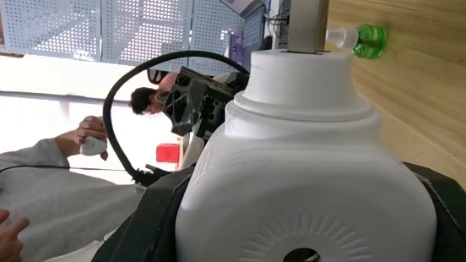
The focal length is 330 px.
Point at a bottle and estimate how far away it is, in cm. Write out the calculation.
Location: (366, 39)
Edges: (331, 41), (385, 41)
Apparent size = 385 − 331 = 54 px
Real size ≈ 7.1 cm
Depth = focal length × real size / apparent size = 330 × 7.1 / 54 = 43.4 cm
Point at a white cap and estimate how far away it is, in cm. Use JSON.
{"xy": [344, 38], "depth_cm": 42.4}
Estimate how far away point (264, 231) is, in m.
0.07
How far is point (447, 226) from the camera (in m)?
0.07
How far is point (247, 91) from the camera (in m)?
0.07
